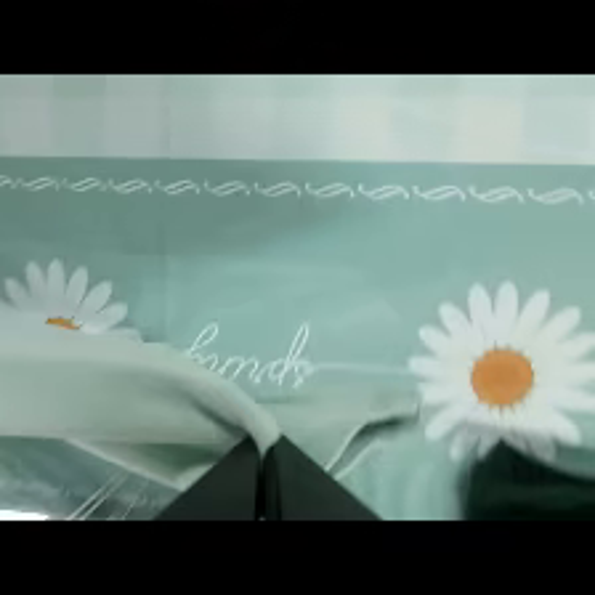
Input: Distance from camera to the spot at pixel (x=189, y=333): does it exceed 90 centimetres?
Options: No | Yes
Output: No
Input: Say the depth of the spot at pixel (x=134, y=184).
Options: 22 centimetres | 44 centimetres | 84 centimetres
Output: 44 centimetres
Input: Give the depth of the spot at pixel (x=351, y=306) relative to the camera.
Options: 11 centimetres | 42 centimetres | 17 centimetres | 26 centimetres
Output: 42 centimetres
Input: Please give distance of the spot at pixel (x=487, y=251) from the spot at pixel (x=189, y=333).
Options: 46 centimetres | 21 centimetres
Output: 21 centimetres
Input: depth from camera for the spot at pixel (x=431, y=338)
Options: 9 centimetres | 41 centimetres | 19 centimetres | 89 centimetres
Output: 41 centimetres
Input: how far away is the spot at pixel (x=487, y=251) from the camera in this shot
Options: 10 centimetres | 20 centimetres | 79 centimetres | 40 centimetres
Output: 40 centimetres
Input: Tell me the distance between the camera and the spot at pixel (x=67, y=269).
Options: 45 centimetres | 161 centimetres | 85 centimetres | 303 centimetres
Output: 45 centimetres
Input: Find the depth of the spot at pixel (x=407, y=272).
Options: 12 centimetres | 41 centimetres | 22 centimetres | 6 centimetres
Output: 41 centimetres
